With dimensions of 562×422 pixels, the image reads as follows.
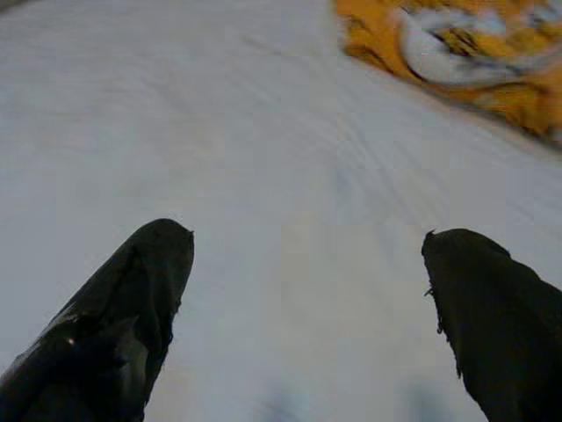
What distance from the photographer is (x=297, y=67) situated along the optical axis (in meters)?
0.527

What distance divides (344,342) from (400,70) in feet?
1.256

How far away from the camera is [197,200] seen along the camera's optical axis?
32.7 cm

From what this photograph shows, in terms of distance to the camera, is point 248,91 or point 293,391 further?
point 248,91

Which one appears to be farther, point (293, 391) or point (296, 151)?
point (296, 151)

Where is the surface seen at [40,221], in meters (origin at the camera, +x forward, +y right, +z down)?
(0.311, -0.211, 0.012)

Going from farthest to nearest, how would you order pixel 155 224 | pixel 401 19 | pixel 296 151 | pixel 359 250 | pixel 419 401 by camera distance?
pixel 401 19 > pixel 296 151 > pixel 359 250 > pixel 419 401 > pixel 155 224

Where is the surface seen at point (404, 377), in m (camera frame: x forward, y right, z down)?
(0.211, 0.074, 0.101)

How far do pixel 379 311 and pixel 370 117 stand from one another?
0.838 feet

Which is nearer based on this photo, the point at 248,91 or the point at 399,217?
the point at 399,217

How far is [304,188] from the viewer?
0.333m

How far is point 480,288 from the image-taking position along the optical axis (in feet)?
0.251

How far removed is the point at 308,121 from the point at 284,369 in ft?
0.934

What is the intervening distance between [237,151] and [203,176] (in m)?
0.050

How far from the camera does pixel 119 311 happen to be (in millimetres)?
64

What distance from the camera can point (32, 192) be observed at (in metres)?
0.339

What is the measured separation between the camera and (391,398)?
0.665 ft

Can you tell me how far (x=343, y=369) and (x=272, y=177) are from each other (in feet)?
0.621

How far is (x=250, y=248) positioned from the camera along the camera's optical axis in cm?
28.5

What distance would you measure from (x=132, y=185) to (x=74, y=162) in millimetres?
82

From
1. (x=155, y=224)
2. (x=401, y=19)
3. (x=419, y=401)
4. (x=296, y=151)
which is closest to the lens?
(x=155, y=224)

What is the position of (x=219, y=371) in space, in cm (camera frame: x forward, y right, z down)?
(21.9, -3.8, 10.1)

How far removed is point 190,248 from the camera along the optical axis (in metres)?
0.103
